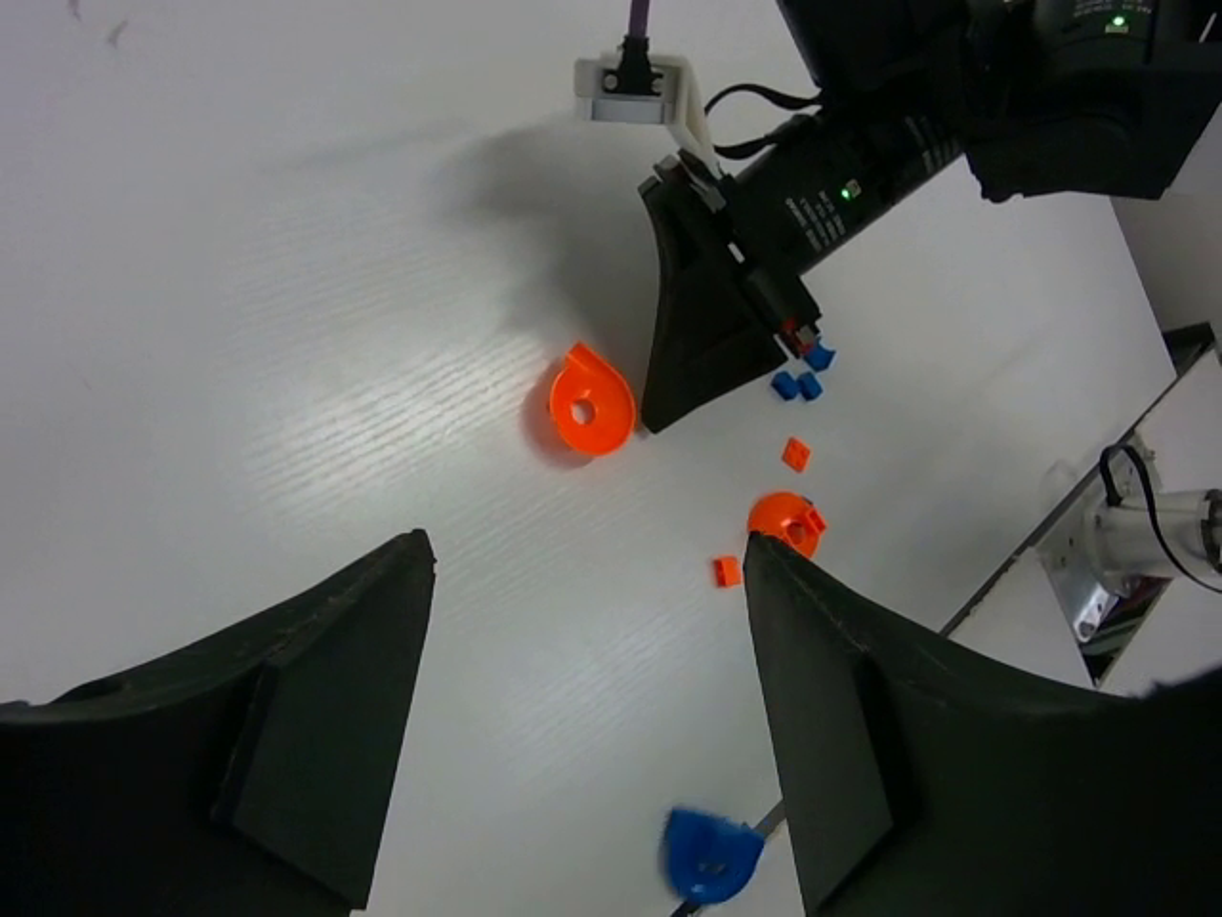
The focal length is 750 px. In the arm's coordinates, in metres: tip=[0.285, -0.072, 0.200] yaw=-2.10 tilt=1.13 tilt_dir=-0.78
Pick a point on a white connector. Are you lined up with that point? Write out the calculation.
White connector: pixel (627, 86)
Spot straight below the gripper: (382, 585)
Gap right in the picture: about 0.066 m
Gap up in the picture: about 0.198 m
Picture right, in the arm's axes = (cos(yaw), sin(yaw)) = (cos(-2.10), sin(-2.10)) = (-0.505, -0.863)
Picture up, in the arm's axes = (-sin(yaw), cos(yaw)) = (0.863, -0.505)
Move = gap right * picture right + gap up * picture up = 0.066 * (-0.505, -0.863) + 0.198 * (0.863, -0.505) = (0.138, -0.157) m
Target = tip + move = (0.285, -0.072) + (0.138, -0.157) = (0.423, -0.229) m
Length of the move = sqrt(0.138^2 + (-0.157)^2) = 0.209 m
Lined up (within 0.02 m)? 0.209 >= 0.02, so no
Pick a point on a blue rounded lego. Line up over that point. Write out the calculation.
Blue rounded lego: pixel (711, 854)
Spot straight below the gripper: (382, 585)
Gap right in the picture: about 0.171 m
Gap up in the picture: about -0.133 m
Picture right, in the arm's axes = (cos(yaw), sin(yaw)) = (cos(-2.10), sin(-2.10)) = (-0.505, -0.863)
Picture up, in the arm's axes = (-sin(yaw), cos(yaw)) = (0.863, -0.505)
Move = gap right * picture right + gap up * picture up = 0.171 * (-0.505, -0.863) + (-0.133) * (0.863, -0.505) = (-0.201, -0.080) m
Target = tip + move = (0.285, -0.072) + (-0.201, -0.080) = (0.084, -0.152) m
Length of the move = sqrt((-0.201)^2 + (-0.080)^2) = 0.216 m
Lined up before moving (within 0.02 m)? 0.216 >= 0.02, so no
